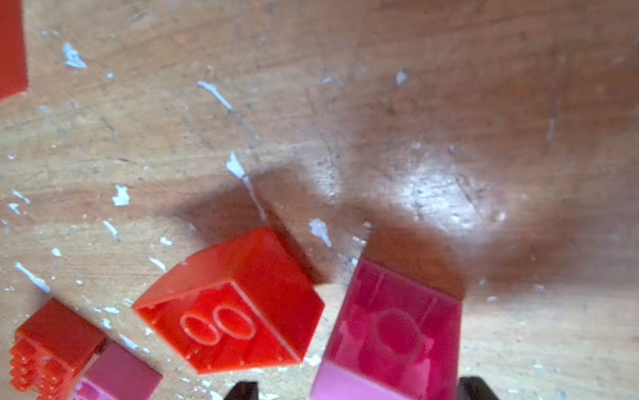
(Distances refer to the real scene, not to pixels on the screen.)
distance from point (141, 27) to point (496, 266) is roughly 10 cm
Comparing how far point (141, 27) and point (497, 69) are from the camera, the farther is point (141, 27).
In camera coordinates, point (496, 266) has a depth of 9 cm.
Along the camera's viewing axis, point (325, 147) is 9 cm out.
Comparing point (272, 300) with point (21, 171), the nearer to the camera is point (272, 300).
